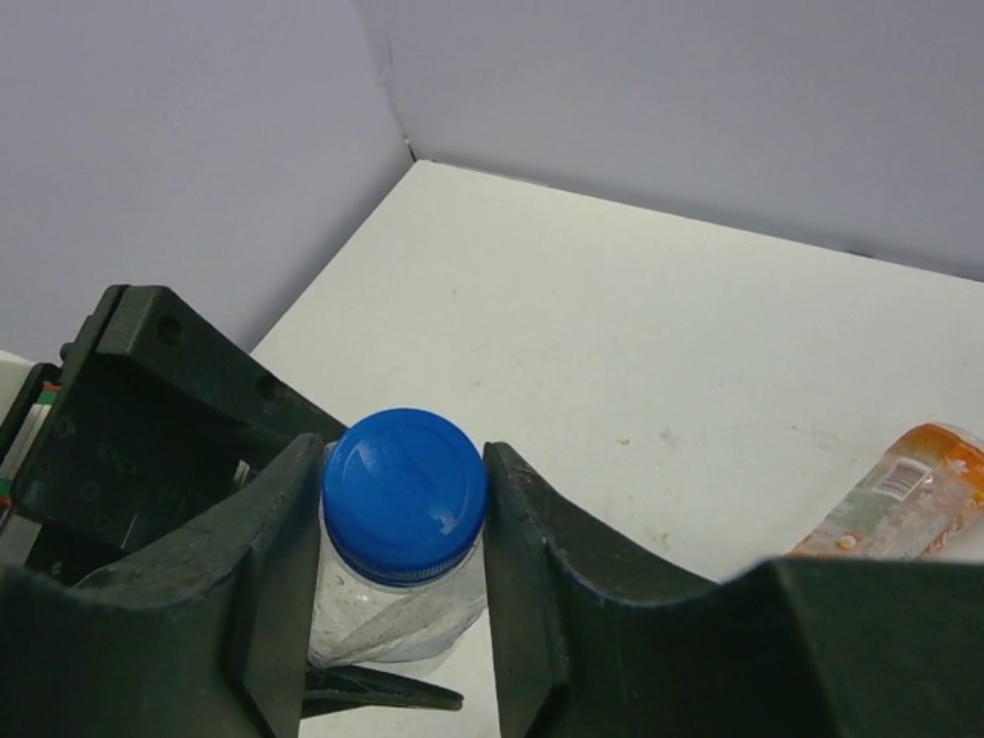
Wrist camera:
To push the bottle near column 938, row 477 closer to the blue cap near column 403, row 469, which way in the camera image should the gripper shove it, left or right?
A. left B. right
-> A.
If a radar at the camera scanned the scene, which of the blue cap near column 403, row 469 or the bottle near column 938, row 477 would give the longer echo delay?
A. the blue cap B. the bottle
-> B.
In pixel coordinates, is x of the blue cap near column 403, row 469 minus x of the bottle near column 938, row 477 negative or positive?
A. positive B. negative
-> B.
